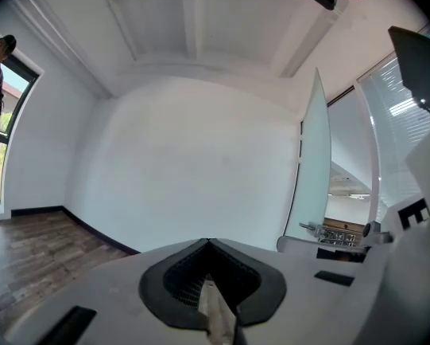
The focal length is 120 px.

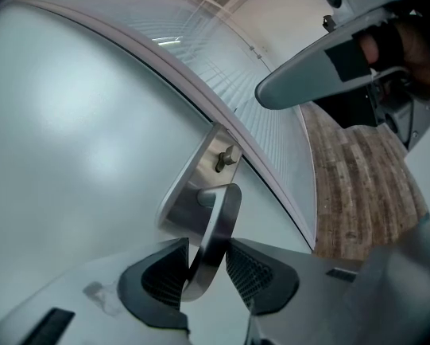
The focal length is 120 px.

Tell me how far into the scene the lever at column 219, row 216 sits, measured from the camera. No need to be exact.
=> Around 0.1 m
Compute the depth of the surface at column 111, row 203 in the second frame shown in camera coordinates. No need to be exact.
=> Around 0.1 m
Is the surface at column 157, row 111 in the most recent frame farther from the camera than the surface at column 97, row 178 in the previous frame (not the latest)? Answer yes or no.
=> No
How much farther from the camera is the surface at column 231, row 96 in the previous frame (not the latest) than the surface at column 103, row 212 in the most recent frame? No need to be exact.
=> 1.4 m
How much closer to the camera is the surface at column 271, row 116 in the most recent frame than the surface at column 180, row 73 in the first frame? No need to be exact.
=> 1.0 m
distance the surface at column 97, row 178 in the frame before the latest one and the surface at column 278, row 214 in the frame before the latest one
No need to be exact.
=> Around 2.4 m
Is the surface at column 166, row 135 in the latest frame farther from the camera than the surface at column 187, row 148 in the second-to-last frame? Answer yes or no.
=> No
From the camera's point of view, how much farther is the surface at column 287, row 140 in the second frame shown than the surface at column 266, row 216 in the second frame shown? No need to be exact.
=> Around 0.3 m
